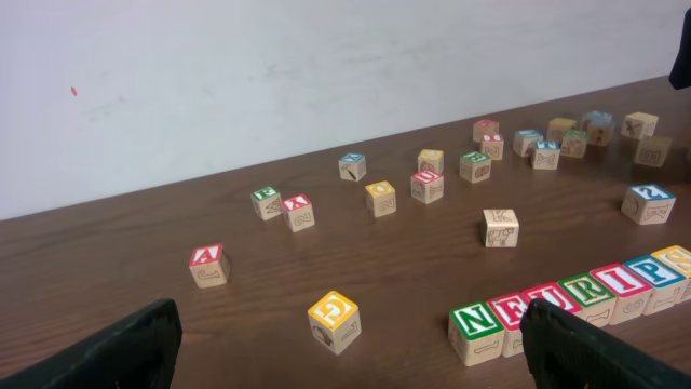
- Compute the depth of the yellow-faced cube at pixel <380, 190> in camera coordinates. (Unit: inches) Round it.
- 17 inches, roughly.
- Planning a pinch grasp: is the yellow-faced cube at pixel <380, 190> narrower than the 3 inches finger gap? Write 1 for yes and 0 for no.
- 1
